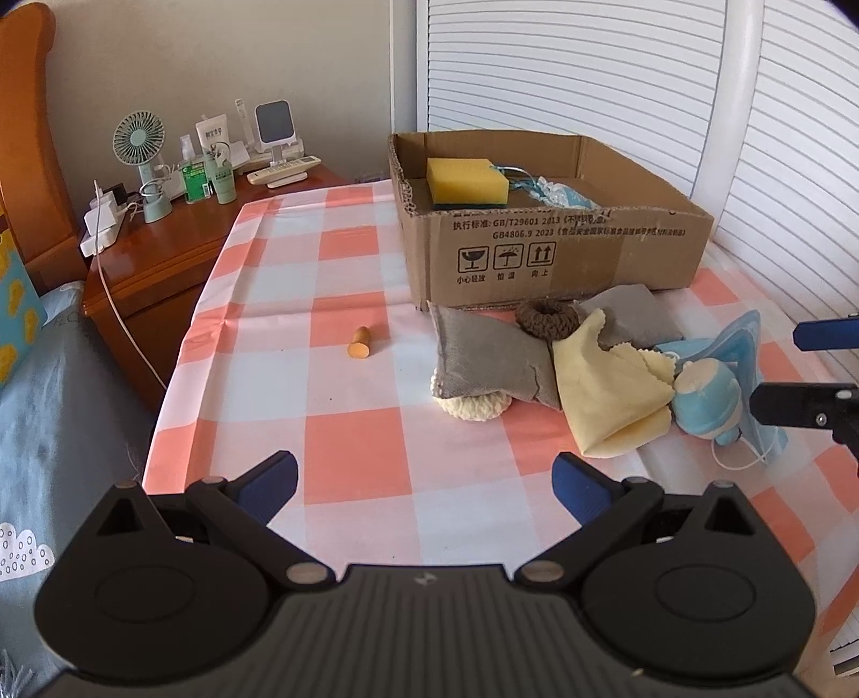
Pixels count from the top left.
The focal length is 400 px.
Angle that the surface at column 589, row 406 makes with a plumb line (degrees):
71
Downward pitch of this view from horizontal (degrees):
45
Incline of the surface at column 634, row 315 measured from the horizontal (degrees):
12
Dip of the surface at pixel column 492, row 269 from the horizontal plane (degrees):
90
